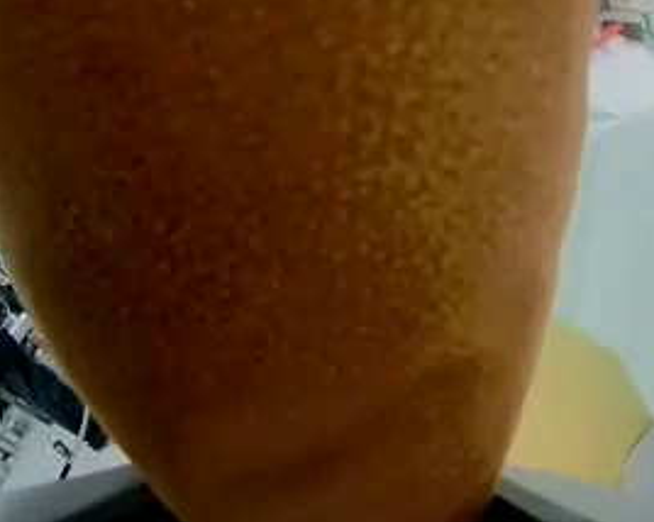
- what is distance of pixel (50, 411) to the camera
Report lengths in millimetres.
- about 1537 mm
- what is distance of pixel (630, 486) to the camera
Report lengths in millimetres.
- about 331 mm
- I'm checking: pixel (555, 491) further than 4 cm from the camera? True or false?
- true
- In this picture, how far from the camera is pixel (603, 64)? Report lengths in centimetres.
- about 69.4 cm
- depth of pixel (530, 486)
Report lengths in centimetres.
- about 7.5 cm
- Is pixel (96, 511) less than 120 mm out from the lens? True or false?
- true
